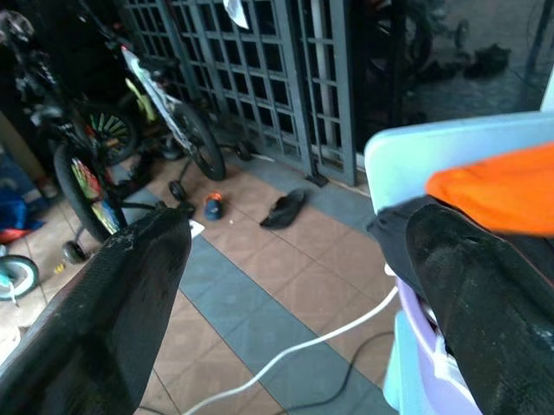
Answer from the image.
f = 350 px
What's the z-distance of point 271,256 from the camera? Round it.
approximately 118 centimetres
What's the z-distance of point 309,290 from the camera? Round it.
approximately 106 centimetres
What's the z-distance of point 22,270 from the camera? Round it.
approximately 125 centimetres
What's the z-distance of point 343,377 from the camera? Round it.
approximately 86 centimetres
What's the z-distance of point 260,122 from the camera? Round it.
approximately 153 centimetres
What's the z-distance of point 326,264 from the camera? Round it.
approximately 111 centimetres
